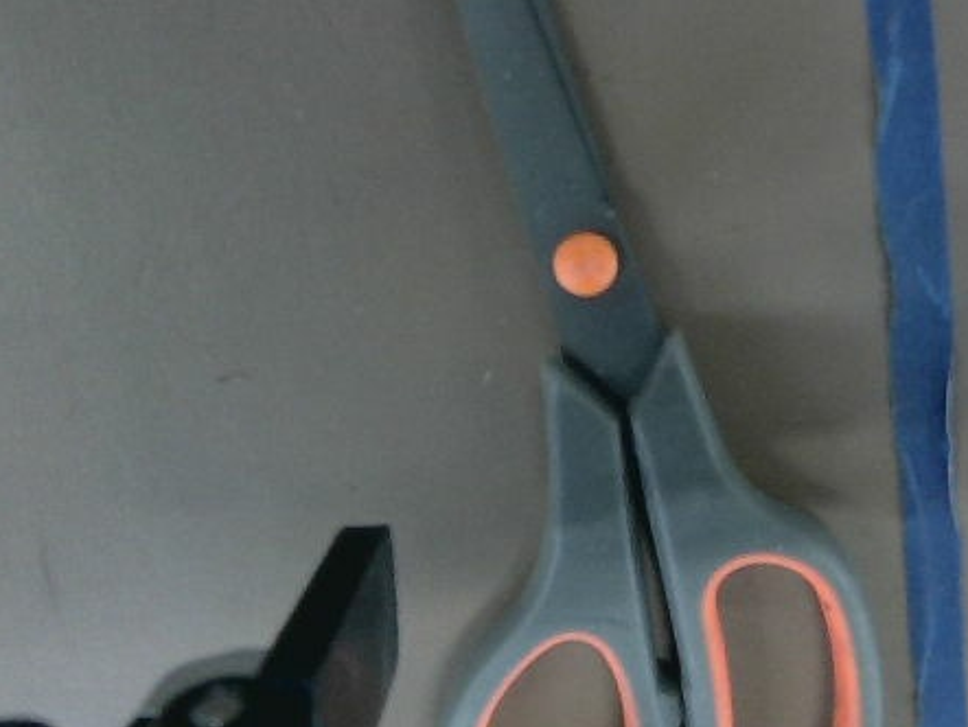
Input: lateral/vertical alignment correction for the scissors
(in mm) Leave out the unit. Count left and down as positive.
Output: (9, -27)
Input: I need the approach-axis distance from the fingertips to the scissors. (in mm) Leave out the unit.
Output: 18
